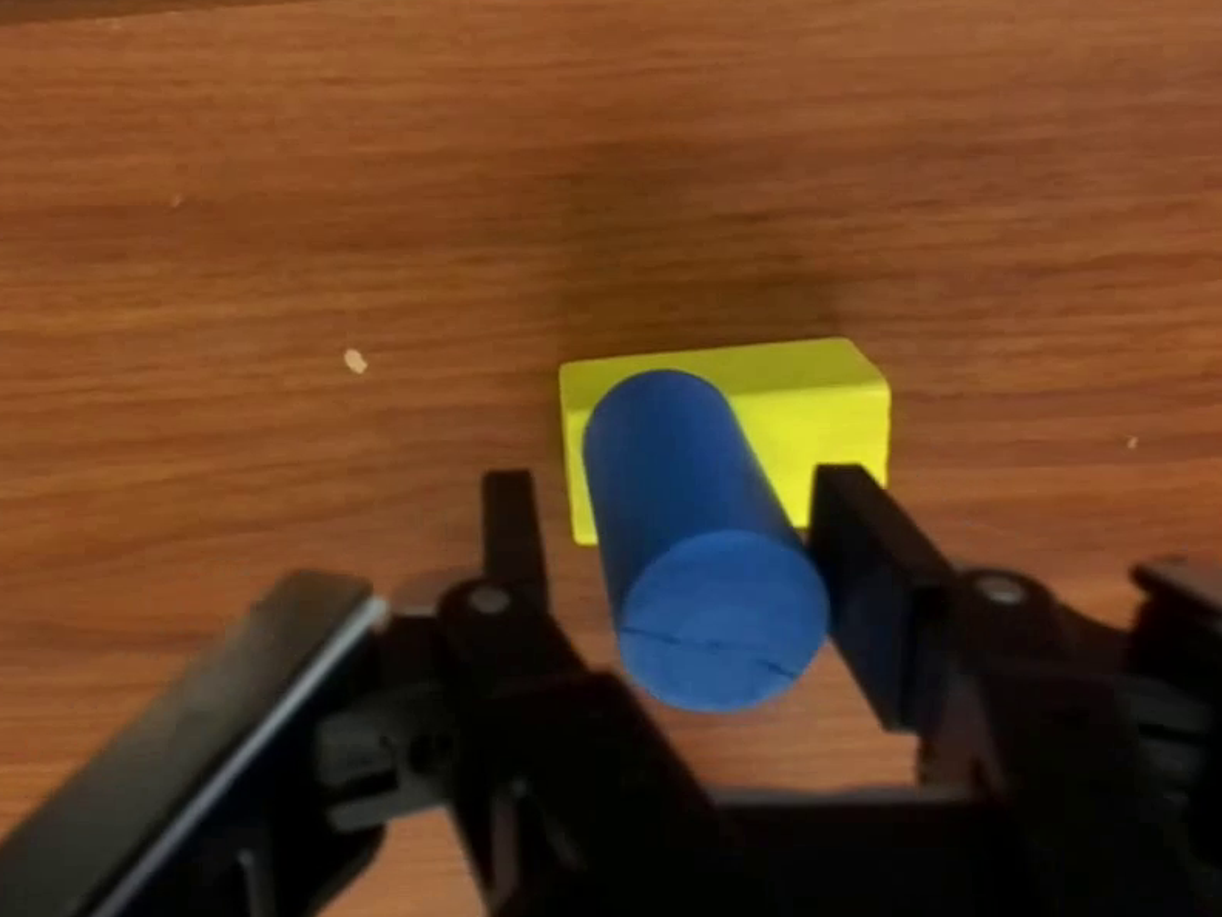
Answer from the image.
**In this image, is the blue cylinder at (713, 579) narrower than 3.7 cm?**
yes

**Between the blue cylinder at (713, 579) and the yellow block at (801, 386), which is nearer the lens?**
the blue cylinder

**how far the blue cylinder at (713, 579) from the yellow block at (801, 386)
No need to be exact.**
around 7 cm

